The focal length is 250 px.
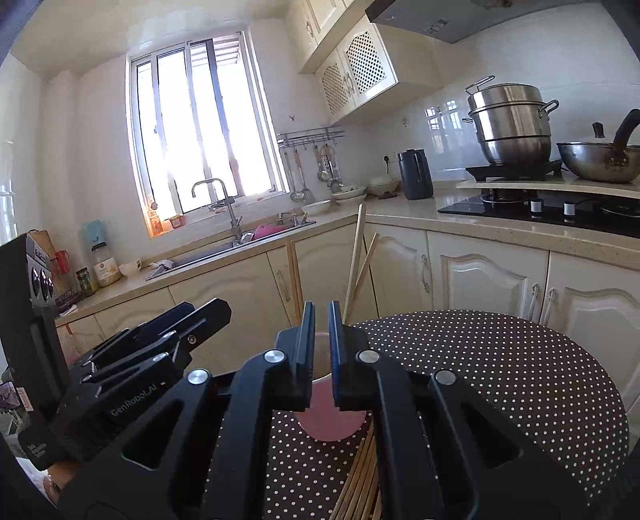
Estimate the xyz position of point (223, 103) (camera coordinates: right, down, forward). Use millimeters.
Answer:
(-663, -977, 1383)

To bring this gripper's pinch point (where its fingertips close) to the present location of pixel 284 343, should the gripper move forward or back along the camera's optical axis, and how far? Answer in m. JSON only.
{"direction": "back", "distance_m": 0.042}

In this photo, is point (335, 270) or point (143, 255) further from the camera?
point (143, 255)

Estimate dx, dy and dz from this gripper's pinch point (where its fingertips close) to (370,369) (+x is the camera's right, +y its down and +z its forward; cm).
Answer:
(1.5, 0.3, -5.8)

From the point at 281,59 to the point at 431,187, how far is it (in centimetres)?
134.3

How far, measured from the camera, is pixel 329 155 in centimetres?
158.1

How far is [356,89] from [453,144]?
1.970 ft

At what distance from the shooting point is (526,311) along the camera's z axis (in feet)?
1.40

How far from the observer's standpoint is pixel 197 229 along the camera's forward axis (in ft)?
4.44

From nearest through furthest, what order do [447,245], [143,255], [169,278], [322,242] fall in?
[447,245], [169,278], [322,242], [143,255]

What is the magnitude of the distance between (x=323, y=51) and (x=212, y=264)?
1352 mm

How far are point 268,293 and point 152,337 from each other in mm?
856

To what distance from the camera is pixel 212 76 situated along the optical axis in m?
1.30

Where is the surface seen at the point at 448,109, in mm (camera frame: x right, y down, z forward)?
(657, -710, 1012)

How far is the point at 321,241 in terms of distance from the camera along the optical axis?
3.397ft

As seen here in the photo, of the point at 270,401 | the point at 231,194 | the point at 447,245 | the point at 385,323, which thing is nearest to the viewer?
the point at 270,401

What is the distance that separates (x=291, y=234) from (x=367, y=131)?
1119 mm

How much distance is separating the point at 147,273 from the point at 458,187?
1350 mm

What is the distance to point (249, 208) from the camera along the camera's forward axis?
1463 millimetres

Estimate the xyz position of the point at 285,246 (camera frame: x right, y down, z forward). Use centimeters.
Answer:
(-14.3, -0.3, 98.1)

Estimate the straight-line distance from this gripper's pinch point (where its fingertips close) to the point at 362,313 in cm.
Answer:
110.3

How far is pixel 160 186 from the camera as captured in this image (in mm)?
1310

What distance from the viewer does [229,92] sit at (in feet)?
4.54

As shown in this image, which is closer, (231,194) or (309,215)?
(309,215)

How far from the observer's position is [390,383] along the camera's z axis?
6.3 cm

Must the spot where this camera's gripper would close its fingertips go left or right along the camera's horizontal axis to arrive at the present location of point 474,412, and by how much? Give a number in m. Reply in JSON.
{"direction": "right", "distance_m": 0.042}

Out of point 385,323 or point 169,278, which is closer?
point 385,323
